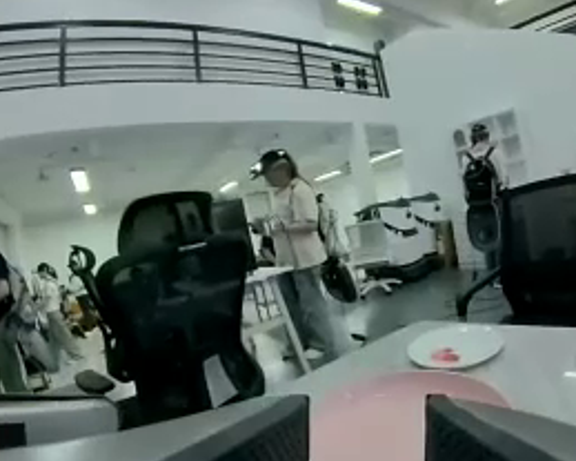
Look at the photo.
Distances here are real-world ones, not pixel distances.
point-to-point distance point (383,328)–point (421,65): 12.1 feet
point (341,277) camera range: 7.9 feet
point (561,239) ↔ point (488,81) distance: 11.1 feet
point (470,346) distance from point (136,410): 3.2 feet
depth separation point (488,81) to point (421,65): 2.5 feet
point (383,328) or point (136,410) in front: Point (136,410)
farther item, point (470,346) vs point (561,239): Point (561,239)
